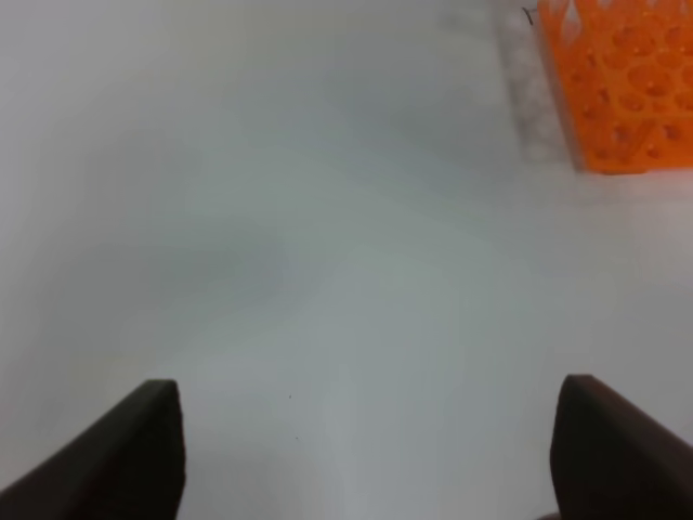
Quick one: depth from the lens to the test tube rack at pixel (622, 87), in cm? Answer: 40.3 cm.
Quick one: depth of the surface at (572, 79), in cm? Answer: 47.1 cm.
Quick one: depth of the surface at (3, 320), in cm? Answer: 37.5 cm.
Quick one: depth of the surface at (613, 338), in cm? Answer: 39.1 cm.
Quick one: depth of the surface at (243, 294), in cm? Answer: 39.1 cm.
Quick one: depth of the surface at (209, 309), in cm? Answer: 38.5 cm.
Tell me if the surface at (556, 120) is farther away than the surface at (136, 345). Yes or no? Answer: Yes.
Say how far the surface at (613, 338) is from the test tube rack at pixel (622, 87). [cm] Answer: 15.2 cm.
